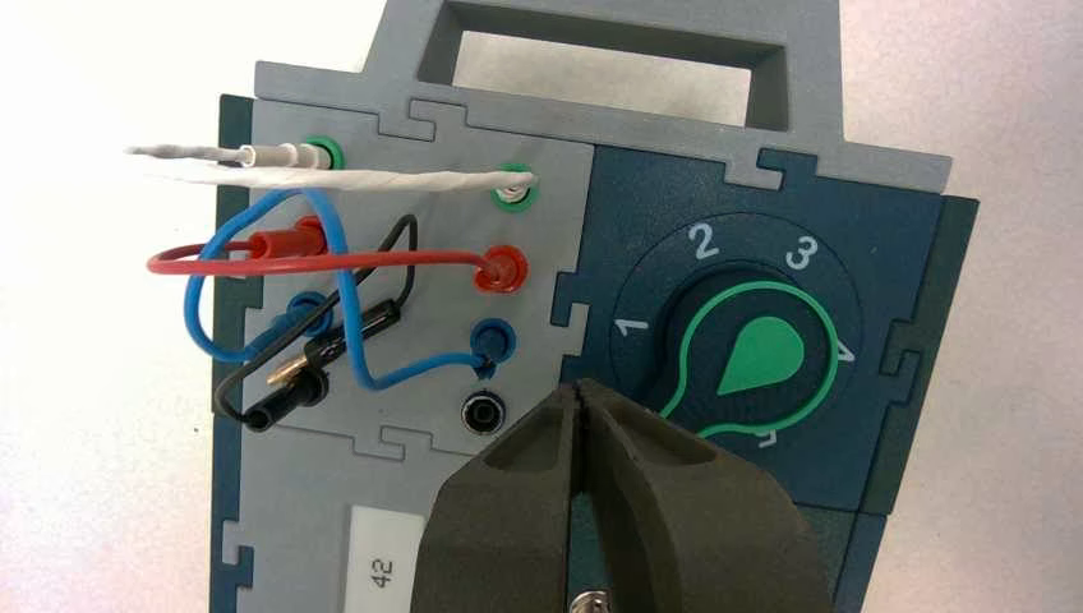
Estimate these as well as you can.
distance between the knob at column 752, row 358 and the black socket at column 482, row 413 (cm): 8.1
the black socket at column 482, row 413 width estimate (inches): 0.5
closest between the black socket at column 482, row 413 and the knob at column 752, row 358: knob
